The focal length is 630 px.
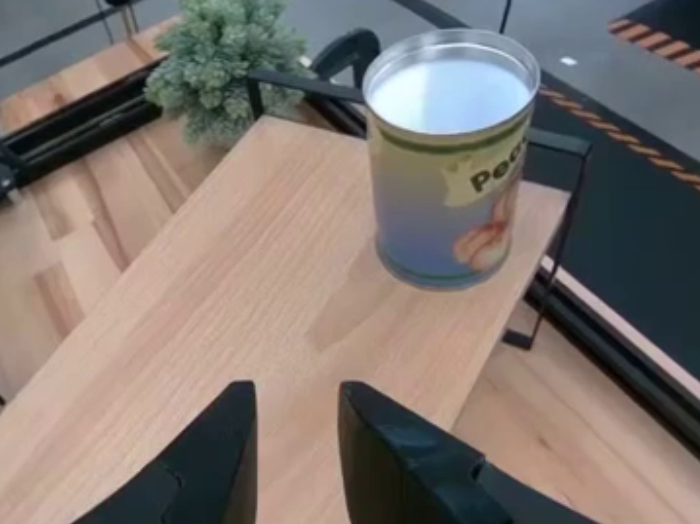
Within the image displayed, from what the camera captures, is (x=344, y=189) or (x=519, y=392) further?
(x=519, y=392)

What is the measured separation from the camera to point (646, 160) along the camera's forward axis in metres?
1.736

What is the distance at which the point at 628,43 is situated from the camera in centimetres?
203.9

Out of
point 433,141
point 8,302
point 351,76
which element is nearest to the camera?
point 433,141

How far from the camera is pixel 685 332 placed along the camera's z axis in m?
1.428

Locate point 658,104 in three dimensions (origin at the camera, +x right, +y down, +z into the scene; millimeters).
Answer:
(808, -418, 1863)

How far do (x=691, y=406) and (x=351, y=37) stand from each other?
444 millimetres

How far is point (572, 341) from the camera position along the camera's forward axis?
466 mm

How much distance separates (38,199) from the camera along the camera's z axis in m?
0.617

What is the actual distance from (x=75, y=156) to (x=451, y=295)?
19.44 inches

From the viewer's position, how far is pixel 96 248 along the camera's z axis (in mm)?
566

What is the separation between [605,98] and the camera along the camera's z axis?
6.231ft

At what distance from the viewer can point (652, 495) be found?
1.309ft

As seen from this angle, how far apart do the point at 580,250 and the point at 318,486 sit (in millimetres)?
1427

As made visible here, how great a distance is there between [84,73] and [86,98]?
0.251 feet

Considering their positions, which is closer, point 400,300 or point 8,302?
point 400,300

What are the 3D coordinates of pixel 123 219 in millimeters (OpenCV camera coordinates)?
(-218, -42, 587)

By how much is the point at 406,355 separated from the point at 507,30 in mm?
2070

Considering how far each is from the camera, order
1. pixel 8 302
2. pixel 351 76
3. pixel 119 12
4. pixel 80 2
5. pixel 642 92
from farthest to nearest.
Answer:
pixel 80 2 → pixel 642 92 → pixel 119 12 → pixel 351 76 → pixel 8 302

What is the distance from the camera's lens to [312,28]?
2.311 metres

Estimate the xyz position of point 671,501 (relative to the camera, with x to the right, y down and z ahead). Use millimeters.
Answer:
(186, 141, 396)

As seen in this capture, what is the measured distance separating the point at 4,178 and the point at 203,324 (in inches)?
16.55
